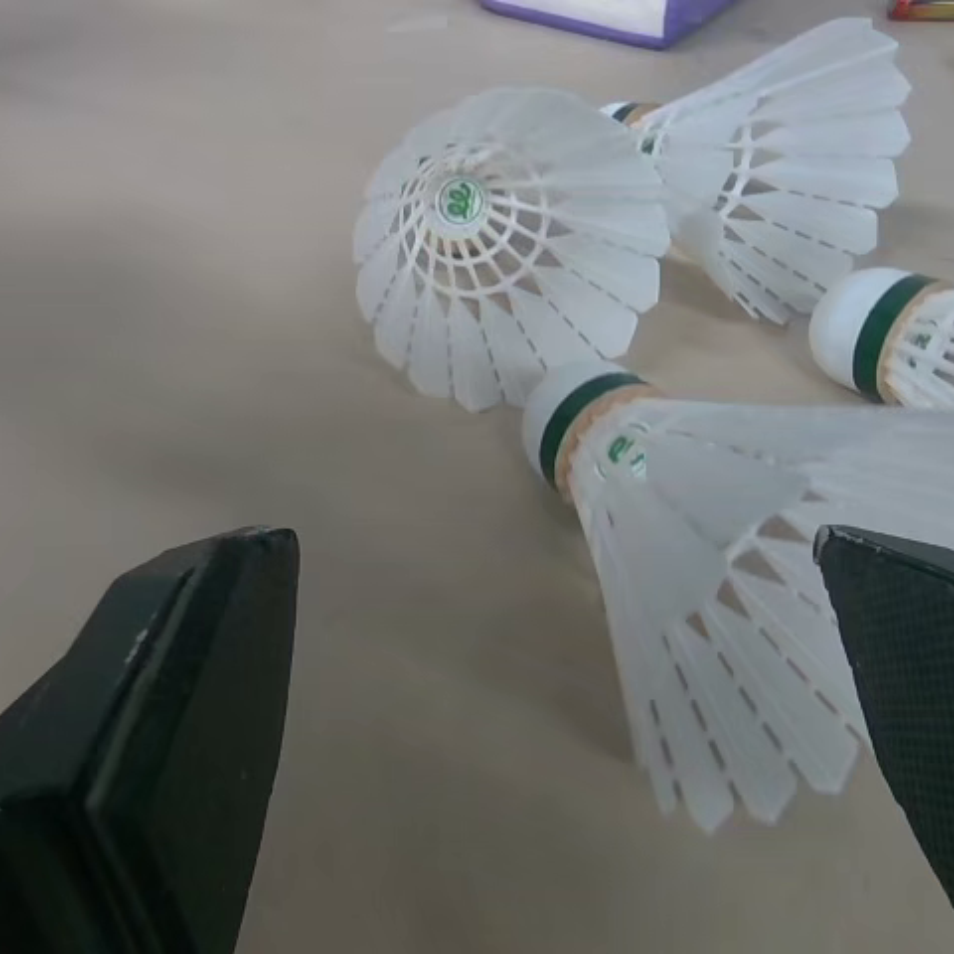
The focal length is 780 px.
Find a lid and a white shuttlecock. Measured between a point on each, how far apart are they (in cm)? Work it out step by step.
Lid: at (569, 388), depth: about 14.9 cm
White shuttlecock: at (511, 233), depth: about 17.8 cm
Gap across the image: about 4.0 cm
Depth gap = 17.8 - 14.9 = 2.9 cm
Straight-line distance = sqrt(gap across the image^2 + depth gap^2) = sqrt(4.0^2 + 2.9^2) = 4.9 cm
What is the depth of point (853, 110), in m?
0.185
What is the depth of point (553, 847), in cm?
10.7
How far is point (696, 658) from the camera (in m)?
0.114
